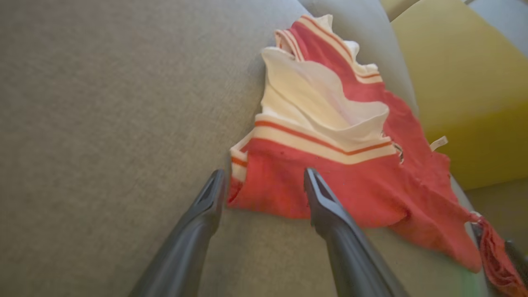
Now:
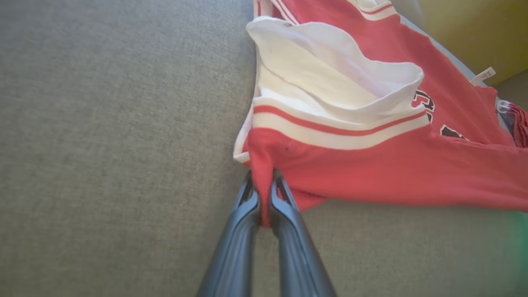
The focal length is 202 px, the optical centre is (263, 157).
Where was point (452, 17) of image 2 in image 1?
[442, 123]
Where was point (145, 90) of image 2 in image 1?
[162, 147]
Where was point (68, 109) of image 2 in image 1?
[76, 149]
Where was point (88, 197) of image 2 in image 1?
[62, 253]
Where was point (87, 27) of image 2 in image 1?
[126, 69]
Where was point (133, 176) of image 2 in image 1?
[119, 238]
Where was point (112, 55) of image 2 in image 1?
[141, 103]
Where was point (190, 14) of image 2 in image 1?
[226, 80]
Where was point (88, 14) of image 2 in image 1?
[131, 56]
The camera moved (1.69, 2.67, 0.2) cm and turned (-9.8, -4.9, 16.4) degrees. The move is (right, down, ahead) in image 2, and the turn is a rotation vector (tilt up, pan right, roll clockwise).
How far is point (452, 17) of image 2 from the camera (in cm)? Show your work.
In image 1: (442, 123)
Lens distortion: too large to triangulate
Depth ≈ 56.3 cm
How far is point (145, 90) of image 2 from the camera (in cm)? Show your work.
In image 1: (162, 147)
Lens distortion: small
With the camera's turn undone = (162, 147) rotated by (9.8, 4.9, -16.4) degrees = (178, 139)
Shift in y = 139 - 90 = 49 px
Pixels from centre = 139 - 157 = -18 px
Depth = (focal length · move down - pixels from centre · move ahead) / shift = (202 · 2.67 - (-18) · 0.2) / 49 = (539.34 - (-3.6)) / 49 = 542.94 / 49 = 11.1 cm
